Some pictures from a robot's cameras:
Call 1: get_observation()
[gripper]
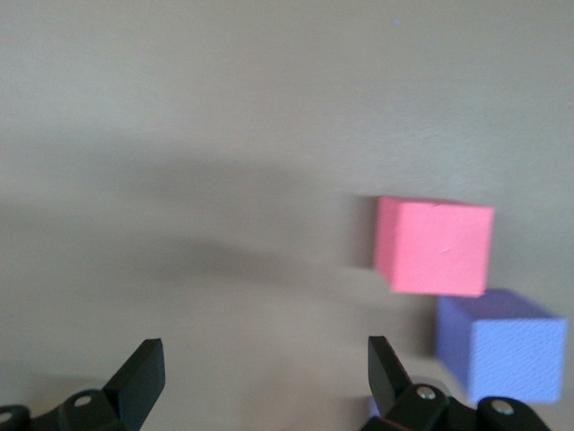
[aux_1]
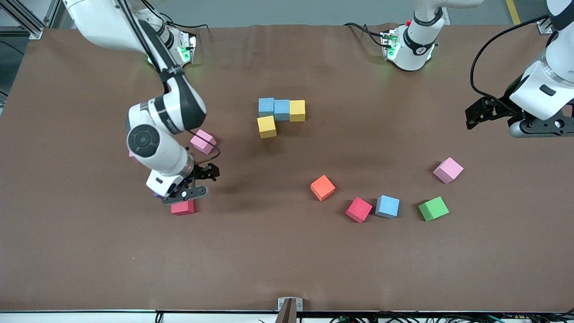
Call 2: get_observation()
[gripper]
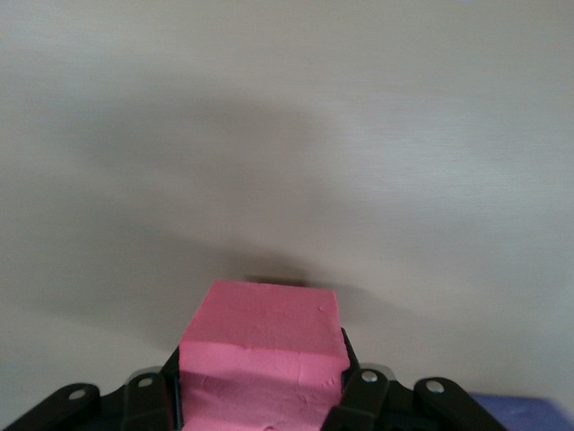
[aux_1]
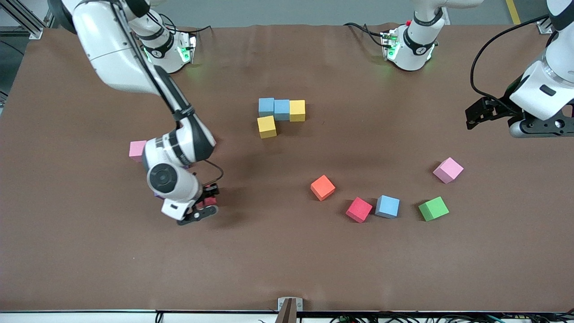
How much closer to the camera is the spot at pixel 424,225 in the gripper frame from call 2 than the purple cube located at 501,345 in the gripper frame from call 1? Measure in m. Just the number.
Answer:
0.053
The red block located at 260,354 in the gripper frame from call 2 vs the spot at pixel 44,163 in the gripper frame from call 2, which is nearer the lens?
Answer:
red block located at 260,354 in the gripper frame from call 2
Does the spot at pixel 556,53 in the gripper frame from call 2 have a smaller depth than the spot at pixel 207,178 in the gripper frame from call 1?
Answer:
Yes
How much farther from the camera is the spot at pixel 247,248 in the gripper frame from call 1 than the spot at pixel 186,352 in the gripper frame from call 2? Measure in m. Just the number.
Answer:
0.174
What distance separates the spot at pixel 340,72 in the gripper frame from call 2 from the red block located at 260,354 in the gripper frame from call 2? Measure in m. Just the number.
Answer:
0.135
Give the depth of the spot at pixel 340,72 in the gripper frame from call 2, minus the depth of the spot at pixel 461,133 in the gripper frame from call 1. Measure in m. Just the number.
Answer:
-0.097
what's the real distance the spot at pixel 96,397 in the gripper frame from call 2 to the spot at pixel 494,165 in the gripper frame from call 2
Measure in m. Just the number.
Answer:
0.199
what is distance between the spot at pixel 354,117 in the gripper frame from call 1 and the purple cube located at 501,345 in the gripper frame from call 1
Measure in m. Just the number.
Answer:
0.195
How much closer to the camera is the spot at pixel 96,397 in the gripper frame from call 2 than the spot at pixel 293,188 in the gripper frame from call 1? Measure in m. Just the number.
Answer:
0.175
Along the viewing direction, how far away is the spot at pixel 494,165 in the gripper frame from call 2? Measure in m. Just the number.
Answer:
0.179
